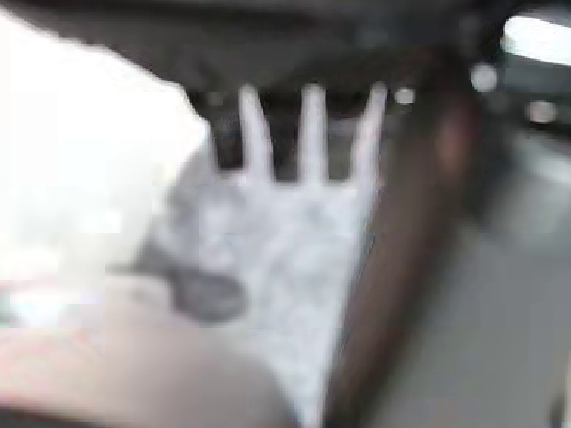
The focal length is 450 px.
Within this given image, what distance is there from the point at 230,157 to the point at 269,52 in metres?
0.09

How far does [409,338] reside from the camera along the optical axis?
66mm

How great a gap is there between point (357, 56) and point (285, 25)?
0.01 meters

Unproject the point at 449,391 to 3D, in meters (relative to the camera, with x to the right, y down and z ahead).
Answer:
(0.027, 0.029, 0.071)

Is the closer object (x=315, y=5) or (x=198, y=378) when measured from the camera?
(x=315, y=5)

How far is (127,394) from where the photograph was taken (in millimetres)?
78

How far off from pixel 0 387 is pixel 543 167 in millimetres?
83

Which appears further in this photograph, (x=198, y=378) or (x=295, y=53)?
(x=198, y=378)

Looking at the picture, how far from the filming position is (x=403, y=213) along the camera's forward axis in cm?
6.3

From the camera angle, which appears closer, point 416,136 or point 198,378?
point 416,136

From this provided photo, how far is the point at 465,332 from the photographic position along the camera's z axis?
0.06 metres

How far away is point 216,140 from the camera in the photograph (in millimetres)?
146

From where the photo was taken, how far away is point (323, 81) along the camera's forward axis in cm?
7.0

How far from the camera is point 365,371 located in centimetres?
7.8

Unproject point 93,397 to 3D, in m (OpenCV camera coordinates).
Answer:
(-0.031, 0.030, 0.075)

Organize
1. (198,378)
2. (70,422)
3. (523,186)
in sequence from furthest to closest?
(198,378) > (70,422) > (523,186)

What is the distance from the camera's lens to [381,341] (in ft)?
0.23

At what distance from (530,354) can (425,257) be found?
0.076 ft

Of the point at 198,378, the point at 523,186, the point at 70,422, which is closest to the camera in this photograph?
the point at 523,186

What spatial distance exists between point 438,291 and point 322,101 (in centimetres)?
7.0

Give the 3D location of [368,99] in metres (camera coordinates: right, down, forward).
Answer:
(0.021, -0.029, 0.111)

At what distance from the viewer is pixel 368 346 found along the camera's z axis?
2.96 inches
